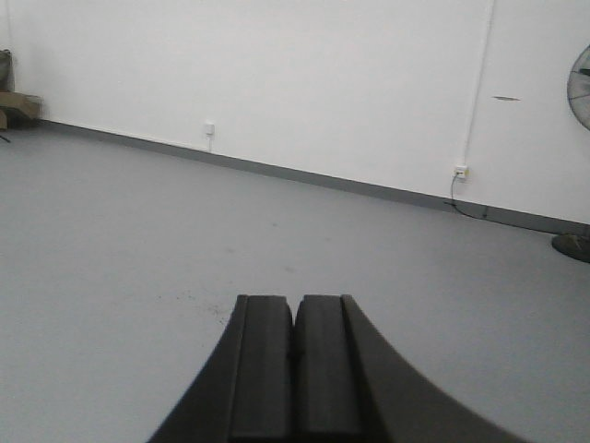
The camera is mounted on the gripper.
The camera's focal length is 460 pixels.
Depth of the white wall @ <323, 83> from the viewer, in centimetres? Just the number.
336
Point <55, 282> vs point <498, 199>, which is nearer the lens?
point <55, 282>
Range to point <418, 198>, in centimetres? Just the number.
327
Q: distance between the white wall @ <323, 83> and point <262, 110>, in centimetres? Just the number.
56
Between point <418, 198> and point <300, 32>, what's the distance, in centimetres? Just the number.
148
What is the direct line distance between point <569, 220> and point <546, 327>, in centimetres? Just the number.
132
